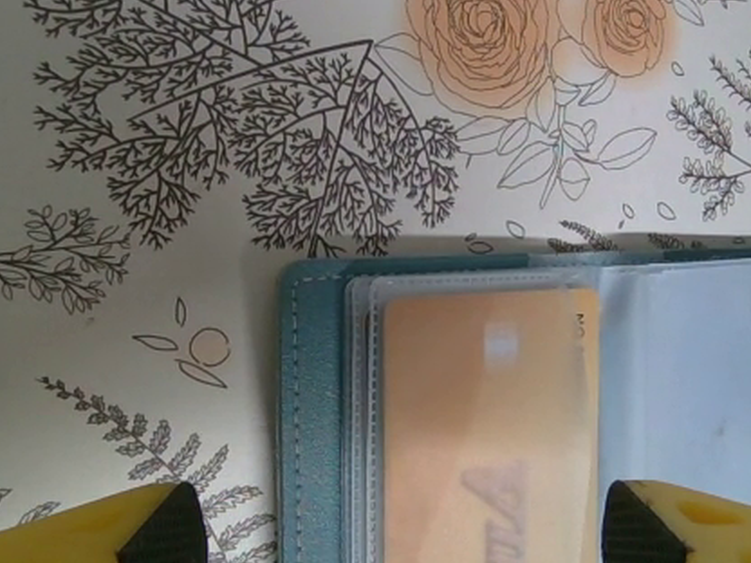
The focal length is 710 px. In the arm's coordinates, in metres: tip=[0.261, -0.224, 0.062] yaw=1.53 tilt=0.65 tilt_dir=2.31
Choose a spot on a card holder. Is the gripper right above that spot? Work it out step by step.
Card holder: at (313, 437)
Where the gripper would land: (295, 441)
Gap right in the picture ≈ 0.003 m
Gap up in the picture ≈ 0.000 m
Picture right, in the arm's axes = (cos(yaw), sin(yaw)) = (cos(1.53), sin(1.53)) = (0.041, 0.999)
Picture up, in the arm's axes = (-sin(yaw), cos(yaw)) = (-0.999, 0.041)
Move = gap right * picture right + gap up * picture up = 0.003 * (0.041, 0.999) + 0.000 * (-0.999, 0.041) = (0.000, 0.003) m
New position = tip + move = (0.261, -0.224) + (0.000, 0.003) = (0.261, -0.221) m
Length of the move = sqrt(0.000^2 + 0.003^2) = 0.003 m
Lined up (within 0.02 m)? 0.003 < 0.02, so yes
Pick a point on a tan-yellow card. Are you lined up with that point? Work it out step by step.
Tan-yellow card: at (491, 473)
Where the gripper would land: (295, 441)
Gap right in the picture ≈ 0.039 m
Gap up in the picture ≈ -0.011 m
Picture right, in the arm's axes = (cos(yaw), sin(yaw)) = (cos(1.53), sin(1.53)) = (0.041, 0.999)
Picture up, in the arm's axes = (-sin(yaw), cos(yaw)) = (-0.999, 0.041)
Move = gap right * picture right + gap up * picture up = 0.039 * (0.041, 0.999) + (-0.011) * (-0.999, 0.041) = (0.013, 0.039) m
New position = tip + move = (0.261, -0.224) + (0.013, 0.039) = (0.274, -0.185) m
Length of the move = sqrt(0.013^2 + 0.039^2) = 0.041 m
Lined up (within 0.02 m)? 0.041 >= 0.02, so no
